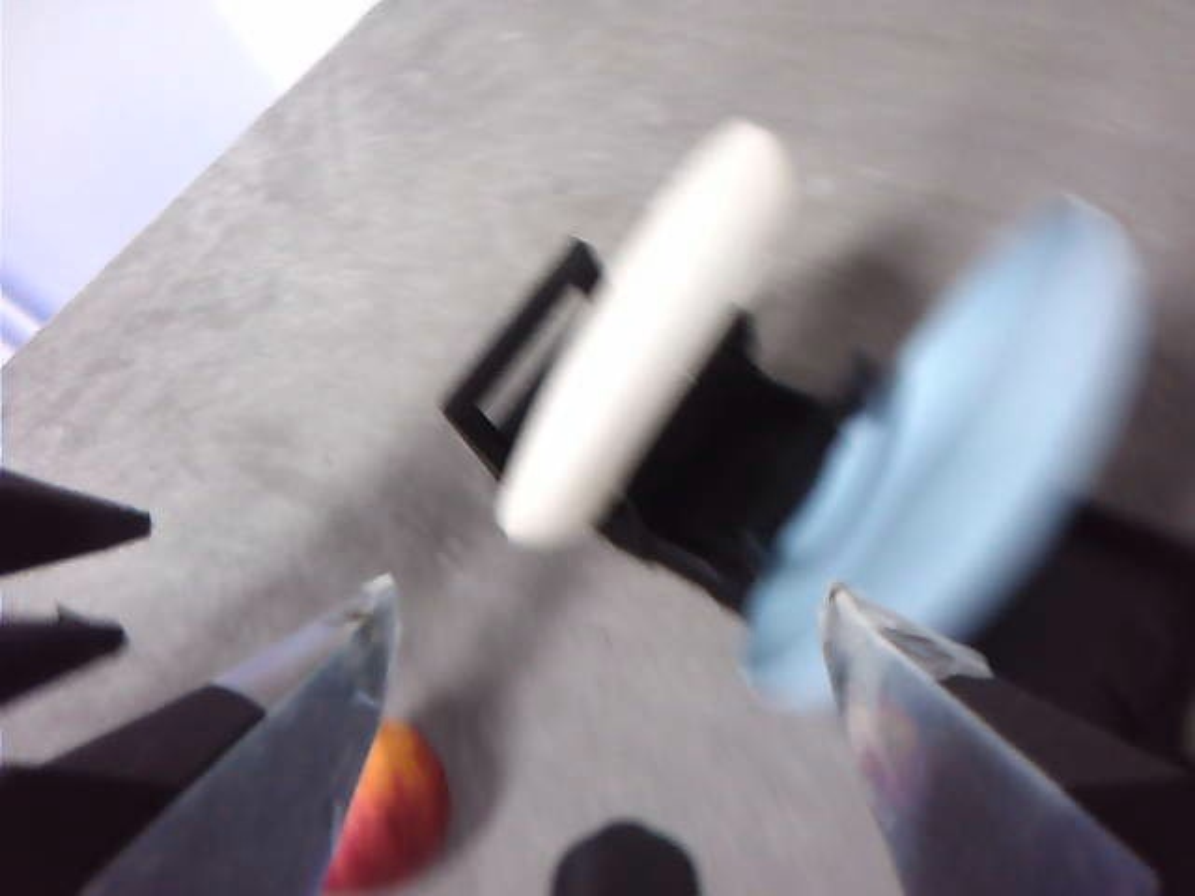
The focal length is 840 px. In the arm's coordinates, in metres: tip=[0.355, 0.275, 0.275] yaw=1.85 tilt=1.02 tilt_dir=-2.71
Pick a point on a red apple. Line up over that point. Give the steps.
Red apple: at (394, 812)
Going straight down, the gripper lands at: (760, 882)
Error right in the image ~ -0.138 m
Error up in the image ~ 0.021 m
Image right, in the arm's axes = (cos(yaw), sin(yaw)) = (cos(1.85), sin(1.85)) = (-0.276, 0.961)
Image up, in the arm's axes = (-sin(yaw), cos(yaw)) = (-0.961, -0.276)
Move = error right * image right + error up * image up = -0.138 * (-0.276, 0.961) + 0.021 * (-0.961, -0.276) = (0.018, -0.138) m
Target = tip + move = (0.355, 0.275) + (0.018, -0.138) = (0.373, 0.137) m
Distance to move = sqrt(0.018**2 + (-0.138)**2) = 0.139 m
Lined up to begin with (within 0.02 m)? 0.139 >= 0.02, so no
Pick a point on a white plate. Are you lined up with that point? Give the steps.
White plate: at (645, 327)
Going straight down, the gripper lands at: (760, 882)
Error right in the image ~ -0.007 m
Error up in the image ~ 0.132 m
Image right, in the arm's axes = (cos(yaw), sin(yaw)) = (cos(1.85), sin(1.85)) = (-0.276, 0.961)
Image up, in the arm's axes = (-sin(yaw), cos(yaw)) = (-0.961, -0.276)
Move = error right * image right + error up * image up = -0.007 * (-0.276, 0.961) + 0.132 * (-0.961, -0.276) = (-0.125, -0.043) m
Target = tip + move = (0.355, 0.275) + (-0.125, -0.043) = (0.230, 0.232) m
Distance to move = sqrt((-0.125)**2 + (-0.043)**2) = 0.132 m
Lined up (within 0.02 m)? 0.132 >= 0.02, so no
